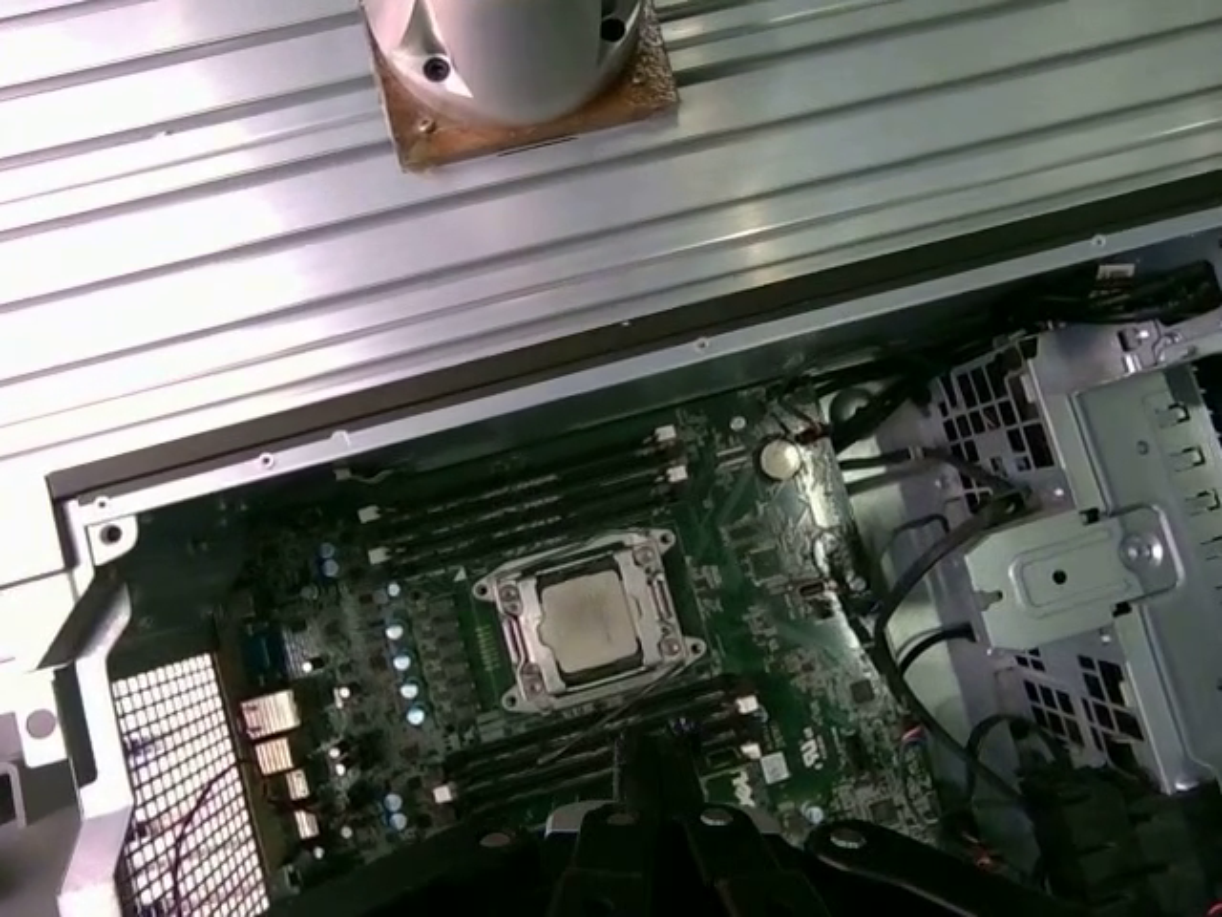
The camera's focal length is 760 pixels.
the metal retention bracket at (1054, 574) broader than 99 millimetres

no

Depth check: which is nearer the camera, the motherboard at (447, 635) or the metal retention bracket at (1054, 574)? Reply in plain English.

Looks like the metal retention bracket.

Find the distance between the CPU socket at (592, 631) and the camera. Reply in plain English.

That's 369 millimetres.

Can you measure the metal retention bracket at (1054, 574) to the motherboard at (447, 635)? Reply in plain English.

Looks like 271 millimetres.

